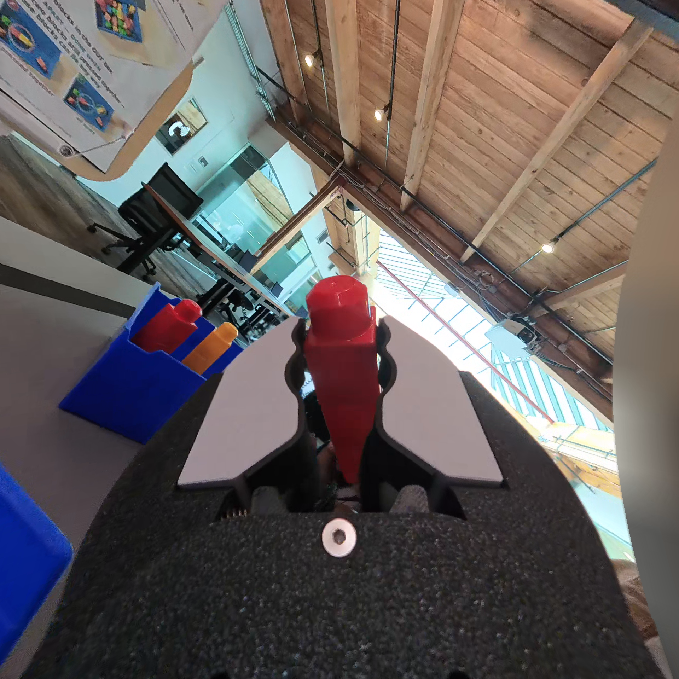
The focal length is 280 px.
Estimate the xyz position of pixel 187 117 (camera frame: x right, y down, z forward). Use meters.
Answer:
(-2.287, -3.337, 4.290)

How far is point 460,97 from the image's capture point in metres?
2.753

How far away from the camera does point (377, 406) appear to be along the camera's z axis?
0.081 meters

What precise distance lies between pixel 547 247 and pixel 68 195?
201.61 inches

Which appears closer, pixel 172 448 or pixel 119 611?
pixel 119 611

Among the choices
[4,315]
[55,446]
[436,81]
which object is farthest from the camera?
[436,81]

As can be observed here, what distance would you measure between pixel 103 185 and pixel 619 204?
240.77 inches

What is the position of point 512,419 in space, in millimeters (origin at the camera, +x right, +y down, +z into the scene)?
(46, 21, 76)

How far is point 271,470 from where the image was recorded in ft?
0.220

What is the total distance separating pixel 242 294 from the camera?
12.378ft

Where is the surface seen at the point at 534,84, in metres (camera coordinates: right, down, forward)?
(1.519, -1.991, 2.223)

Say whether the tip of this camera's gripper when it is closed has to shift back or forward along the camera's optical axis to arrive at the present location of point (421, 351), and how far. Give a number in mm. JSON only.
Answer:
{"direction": "back", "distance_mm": 42}

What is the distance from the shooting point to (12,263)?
0.370 metres

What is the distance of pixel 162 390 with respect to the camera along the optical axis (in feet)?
0.942

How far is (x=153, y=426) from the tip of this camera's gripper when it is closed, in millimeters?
272

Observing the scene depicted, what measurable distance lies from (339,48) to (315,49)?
968 mm

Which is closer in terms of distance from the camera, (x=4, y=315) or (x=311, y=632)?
(x=311, y=632)

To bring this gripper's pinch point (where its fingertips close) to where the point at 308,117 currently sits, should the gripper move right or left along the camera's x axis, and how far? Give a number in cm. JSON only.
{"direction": "left", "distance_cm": 54.6}

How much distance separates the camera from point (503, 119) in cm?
260.1

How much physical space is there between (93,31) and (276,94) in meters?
6.072

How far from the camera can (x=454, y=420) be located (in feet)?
0.249

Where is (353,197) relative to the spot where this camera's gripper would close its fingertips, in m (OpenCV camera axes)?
(0.234, -2.383, 4.643)

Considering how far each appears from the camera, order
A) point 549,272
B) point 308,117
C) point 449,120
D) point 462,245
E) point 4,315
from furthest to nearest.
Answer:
1. point 308,117
2. point 462,245
3. point 549,272
4. point 449,120
5. point 4,315

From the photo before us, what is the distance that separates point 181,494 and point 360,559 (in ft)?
0.131

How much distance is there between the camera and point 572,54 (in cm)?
193.5

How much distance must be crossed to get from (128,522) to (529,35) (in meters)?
3.273

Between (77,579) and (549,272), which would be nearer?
(77,579)
